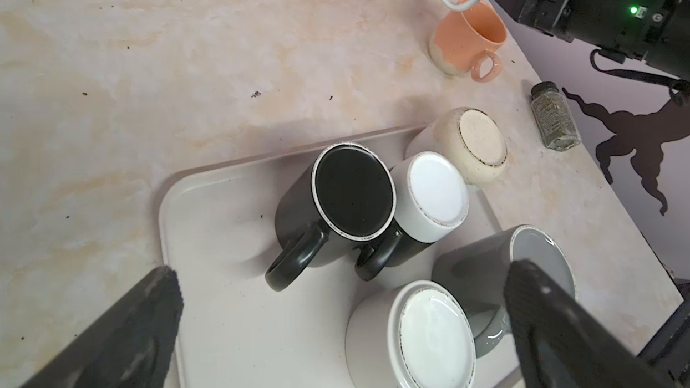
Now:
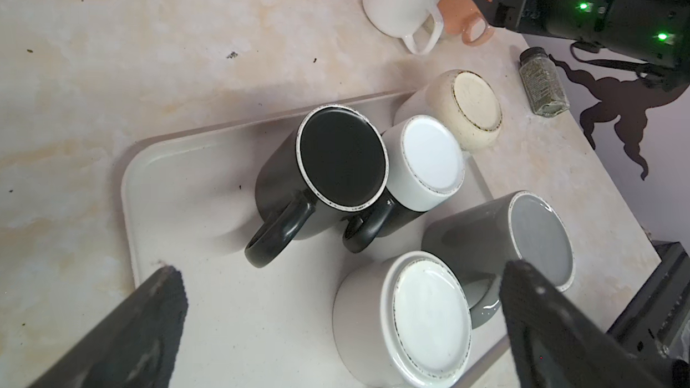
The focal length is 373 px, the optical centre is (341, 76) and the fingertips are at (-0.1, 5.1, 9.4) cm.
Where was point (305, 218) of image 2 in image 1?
[319, 246]
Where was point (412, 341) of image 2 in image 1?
[417, 365]
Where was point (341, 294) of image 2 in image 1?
[354, 320]
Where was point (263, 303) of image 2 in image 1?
[282, 326]
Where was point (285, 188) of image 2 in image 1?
[302, 218]
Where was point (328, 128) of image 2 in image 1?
[340, 164]
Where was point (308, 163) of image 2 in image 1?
[322, 196]
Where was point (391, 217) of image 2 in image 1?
[399, 247]
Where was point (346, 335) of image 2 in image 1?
[357, 360]
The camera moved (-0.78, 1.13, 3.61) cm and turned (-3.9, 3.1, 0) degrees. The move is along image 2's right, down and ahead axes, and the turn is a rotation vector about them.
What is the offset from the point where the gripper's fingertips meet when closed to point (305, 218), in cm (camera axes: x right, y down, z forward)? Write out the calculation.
In image 1: (319, 246)
Lens distortion: small
Corrected for the turn = (319, 246) rotated by (3.9, -3.1, 0) degrees = (300, 217)
Shift in x = 300 - 305 = -5 px, too small to triangulate
Estimated depth ≈ 26.0 cm
Right of the camera ≈ -2.5 cm
Down from the camera ≈ 9.3 cm
Offset = (right, down, depth) - fingertips = (-2.5, 9.3, 26.0) - (-0.1, 5.1, 9.4) = (-2.4, 4.2, 16.6) cm
Is that point where the fingertips would close? no
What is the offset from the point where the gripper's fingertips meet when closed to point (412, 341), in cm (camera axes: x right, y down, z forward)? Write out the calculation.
In image 1: (417, 365)
Lens distortion: small
Corrected for the turn = (417, 365) rotated by (3.9, -3.1, 0) degrees = (393, 324)
Shift in x = 393 - 412 = -19 px
Pixels from centre = 393 - 341 = 52 px
Depth = (focal length * move right - pixels from centre * move ahead) / shift = (373 * (-0.78) - 52 * 3.61) / (-19) = (-290.94 - 187.72) / (-19) = -478.66 / (-19) = 25.2 cm
Right of the camera ≈ 4.8 cm
Down from the camera ≈ 16.8 cm
Offset = (right, down, depth) - fingertips = (4.8, 16.8, 25.2) - (-0.1, 5.1, 9.4) = (4.9, 11.7, 15.8) cm
Is that point where the fingertips would close? no
